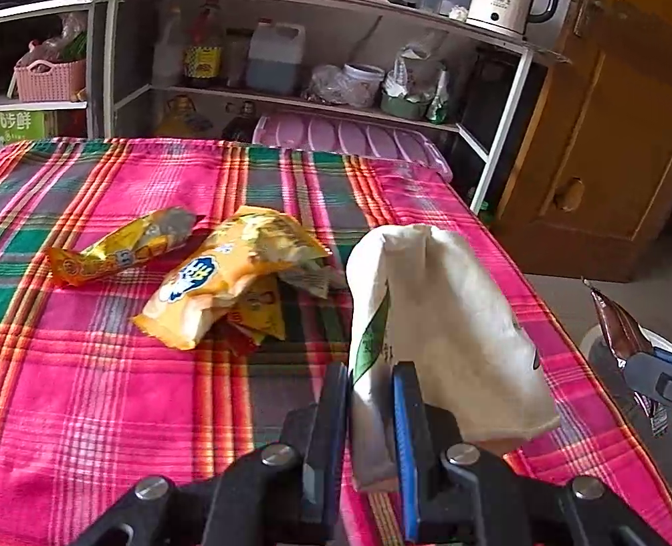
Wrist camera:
Input: How far are the point at 293,445 and the point at 619,488 from each other? Give it in mm. Leave out the unit.
Output: 228
Input: Seen from the camera, which is farther off, the point at 89,429 or the point at 259,284?
Output: point at 259,284
Input: How much distance separates the camera from the point at 619,488? Give it in mm. Leave out the unit.
Output: 182
Input: Tell me if the point at 82,31 is nearer to the camera than 500 mm. Reply YES or NO.
Output: NO
Input: What distance separates the point at 663,383 from the camera? Give it in mm. Leave out the unit.
Output: 131
Input: hey which is further back, the point at 293,445 or the point at 411,168
Output: point at 411,168
Input: How far from the point at 411,168 is the point at 259,284? Give it in mm. Leave out the unit.
Output: 328
